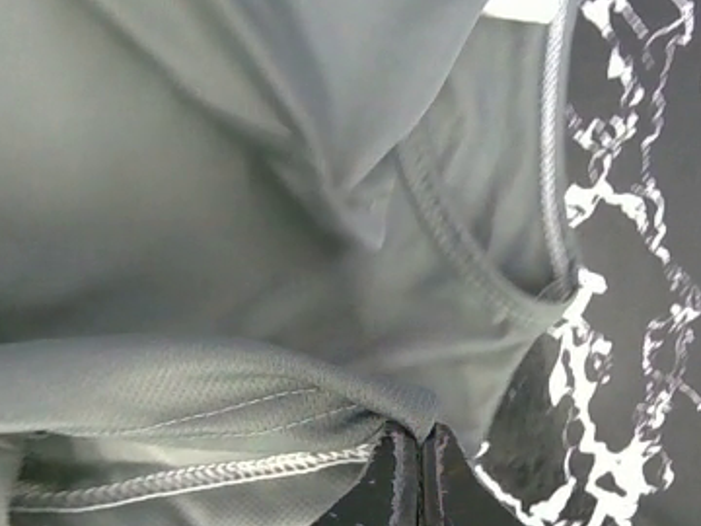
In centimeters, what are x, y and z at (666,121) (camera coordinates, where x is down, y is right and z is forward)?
(-5.4, 12.0, 28.5)

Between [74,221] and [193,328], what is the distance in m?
0.051

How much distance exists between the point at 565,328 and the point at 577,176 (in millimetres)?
59

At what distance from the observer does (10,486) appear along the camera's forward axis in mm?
224

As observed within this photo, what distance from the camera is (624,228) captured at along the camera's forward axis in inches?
11.39

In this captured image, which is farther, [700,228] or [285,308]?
[700,228]

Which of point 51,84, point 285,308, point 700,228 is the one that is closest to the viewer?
point 51,84

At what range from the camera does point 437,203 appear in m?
0.276

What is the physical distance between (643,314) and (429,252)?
0.308 ft

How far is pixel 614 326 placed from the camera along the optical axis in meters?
0.295

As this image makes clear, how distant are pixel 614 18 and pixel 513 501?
0.190m

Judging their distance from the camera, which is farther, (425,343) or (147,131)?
(425,343)

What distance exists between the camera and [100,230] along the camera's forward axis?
261 millimetres

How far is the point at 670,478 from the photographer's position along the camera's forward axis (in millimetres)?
311

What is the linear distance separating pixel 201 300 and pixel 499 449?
129mm

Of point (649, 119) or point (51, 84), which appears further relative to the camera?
point (649, 119)

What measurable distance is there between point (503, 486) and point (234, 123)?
0.172 metres

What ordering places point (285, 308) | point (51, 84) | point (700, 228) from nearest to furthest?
point (51, 84) < point (285, 308) < point (700, 228)

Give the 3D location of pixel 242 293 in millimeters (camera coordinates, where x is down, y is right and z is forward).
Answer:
(11, -37, 271)

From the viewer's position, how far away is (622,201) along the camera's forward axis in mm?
288

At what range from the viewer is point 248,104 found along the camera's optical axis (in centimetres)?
25.9

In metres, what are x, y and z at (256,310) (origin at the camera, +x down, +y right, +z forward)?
(0.017, -0.033, 0.272)

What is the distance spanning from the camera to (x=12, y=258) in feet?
0.848
